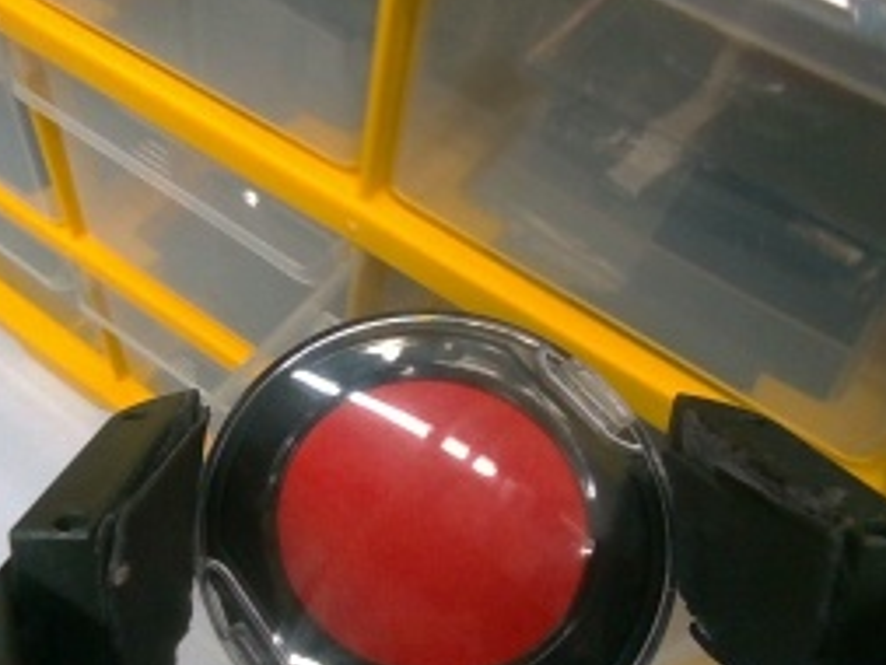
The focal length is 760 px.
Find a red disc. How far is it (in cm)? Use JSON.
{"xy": [432, 530], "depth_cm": 8.2}
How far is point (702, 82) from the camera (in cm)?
11.6
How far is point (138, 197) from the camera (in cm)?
23.3
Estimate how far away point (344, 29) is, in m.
0.148
